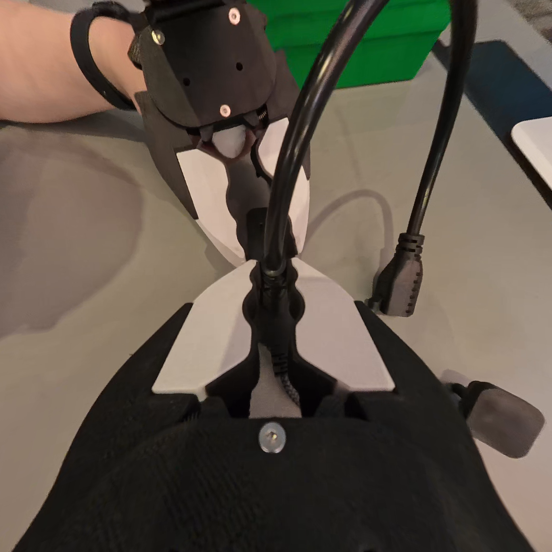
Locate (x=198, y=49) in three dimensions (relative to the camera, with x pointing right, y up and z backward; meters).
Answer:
(-0.041, 0.119, -0.122)

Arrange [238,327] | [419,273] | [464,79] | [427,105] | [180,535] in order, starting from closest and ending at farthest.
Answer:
1. [180,535]
2. [238,327]
3. [464,79]
4. [419,273]
5. [427,105]

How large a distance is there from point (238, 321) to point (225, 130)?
0.442 ft

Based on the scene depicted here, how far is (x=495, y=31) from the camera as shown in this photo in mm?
353

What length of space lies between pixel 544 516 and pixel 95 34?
0.46 m

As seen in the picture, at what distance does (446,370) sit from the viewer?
18.4 cm

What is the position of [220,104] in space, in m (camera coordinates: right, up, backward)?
(-0.032, 0.098, -0.132)

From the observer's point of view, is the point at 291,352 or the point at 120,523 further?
the point at 291,352

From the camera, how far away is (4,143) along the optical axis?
25.9cm

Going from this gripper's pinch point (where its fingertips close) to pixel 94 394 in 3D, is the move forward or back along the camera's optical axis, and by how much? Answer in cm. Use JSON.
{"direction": "forward", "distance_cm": 2.8}

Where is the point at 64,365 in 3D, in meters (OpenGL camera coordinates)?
(-0.165, -0.070, -0.180)

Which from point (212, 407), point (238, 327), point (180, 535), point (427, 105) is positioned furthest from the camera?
point (427, 105)

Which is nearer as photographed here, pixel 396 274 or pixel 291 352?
pixel 291 352

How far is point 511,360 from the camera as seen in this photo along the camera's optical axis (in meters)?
0.19

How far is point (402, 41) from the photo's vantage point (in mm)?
262

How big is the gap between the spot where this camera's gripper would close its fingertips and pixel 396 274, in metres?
0.10

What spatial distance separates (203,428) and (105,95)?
270 millimetres

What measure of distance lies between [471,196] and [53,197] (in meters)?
0.43

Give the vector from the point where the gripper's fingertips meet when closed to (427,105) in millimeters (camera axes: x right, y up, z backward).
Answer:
(192, 209, -146)

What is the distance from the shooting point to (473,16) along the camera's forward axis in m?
0.09

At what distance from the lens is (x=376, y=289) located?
194mm

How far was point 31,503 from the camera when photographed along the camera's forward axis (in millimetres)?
151

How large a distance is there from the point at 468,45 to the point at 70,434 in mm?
319

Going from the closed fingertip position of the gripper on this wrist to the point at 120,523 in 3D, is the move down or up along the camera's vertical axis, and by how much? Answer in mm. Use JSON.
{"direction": "down", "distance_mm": 48}

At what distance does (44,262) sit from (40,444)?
146 millimetres

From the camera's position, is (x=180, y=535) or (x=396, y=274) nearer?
(x=180, y=535)

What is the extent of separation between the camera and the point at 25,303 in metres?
0.20
